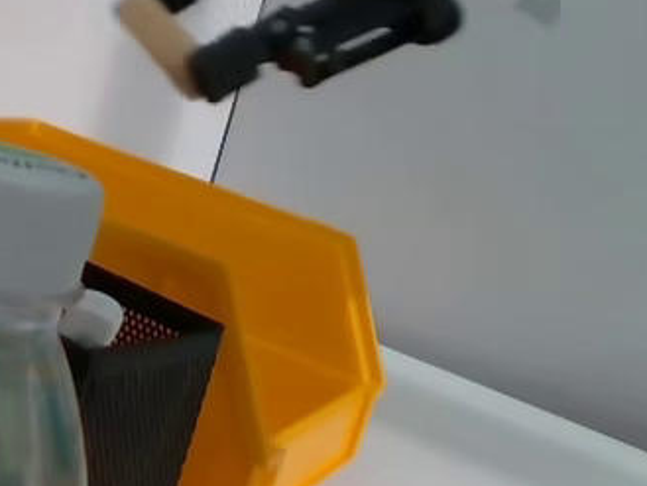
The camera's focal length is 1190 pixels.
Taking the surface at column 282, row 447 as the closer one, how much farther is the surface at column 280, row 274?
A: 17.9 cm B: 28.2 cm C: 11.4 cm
C
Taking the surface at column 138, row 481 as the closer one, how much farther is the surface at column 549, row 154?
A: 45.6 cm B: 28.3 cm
A
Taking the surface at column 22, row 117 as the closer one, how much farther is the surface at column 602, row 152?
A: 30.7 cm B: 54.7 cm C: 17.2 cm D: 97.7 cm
C
